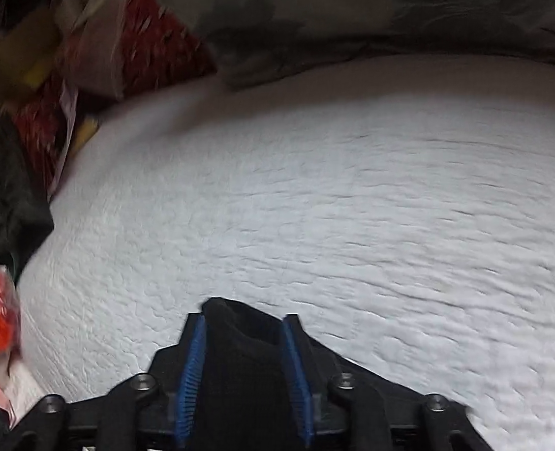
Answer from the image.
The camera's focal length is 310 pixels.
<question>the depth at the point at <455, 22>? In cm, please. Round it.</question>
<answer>Close to 23 cm.</answer>
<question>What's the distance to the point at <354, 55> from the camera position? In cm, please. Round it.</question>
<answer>Depth: 34 cm.</answer>
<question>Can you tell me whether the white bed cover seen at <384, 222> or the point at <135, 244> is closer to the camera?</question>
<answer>Looks like the white bed cover seen at <384, 222>.</answer>
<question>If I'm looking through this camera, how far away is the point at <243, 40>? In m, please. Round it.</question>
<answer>Maybe 0.36 m.</answer>
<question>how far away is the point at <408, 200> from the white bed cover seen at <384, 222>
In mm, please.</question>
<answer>About 26 mm apart.</answer>
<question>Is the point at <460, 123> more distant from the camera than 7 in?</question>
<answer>yep</answer>
